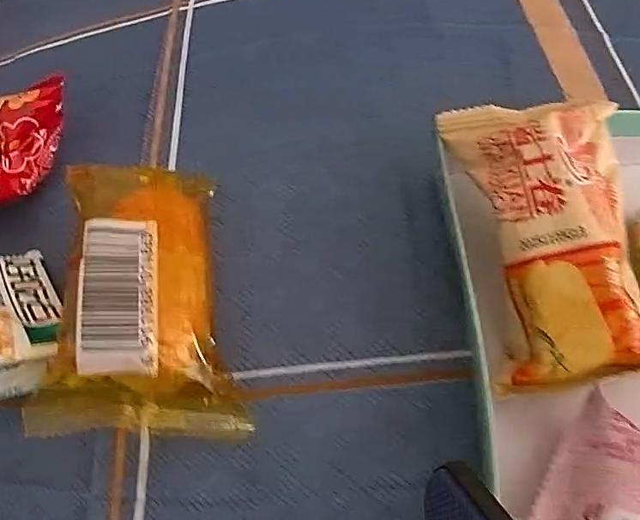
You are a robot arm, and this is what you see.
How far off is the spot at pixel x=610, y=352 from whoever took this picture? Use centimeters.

That's 14 cm.

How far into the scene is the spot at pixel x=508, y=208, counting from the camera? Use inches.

Around 6 in.

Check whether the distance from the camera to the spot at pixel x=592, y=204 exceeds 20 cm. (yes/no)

no

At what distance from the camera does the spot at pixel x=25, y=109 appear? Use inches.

8 in, roughly.

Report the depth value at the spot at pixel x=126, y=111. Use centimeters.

Somewhere near 25 cm.

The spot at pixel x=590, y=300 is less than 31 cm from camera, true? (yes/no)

yes

